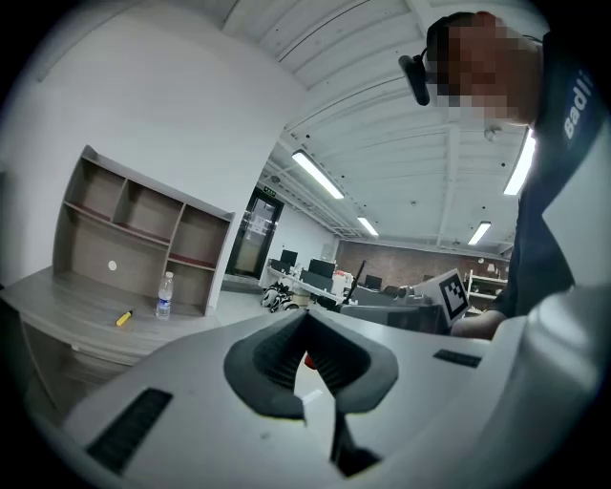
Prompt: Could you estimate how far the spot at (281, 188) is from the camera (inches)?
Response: 143.7 in

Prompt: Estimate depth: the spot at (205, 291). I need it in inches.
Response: 27.8 in

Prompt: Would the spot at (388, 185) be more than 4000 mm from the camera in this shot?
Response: no

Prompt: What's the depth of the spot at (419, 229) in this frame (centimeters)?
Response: 339.1 cm

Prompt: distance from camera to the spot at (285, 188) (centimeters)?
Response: 362.1 cm

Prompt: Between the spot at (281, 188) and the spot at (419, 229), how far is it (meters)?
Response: 3.955 m

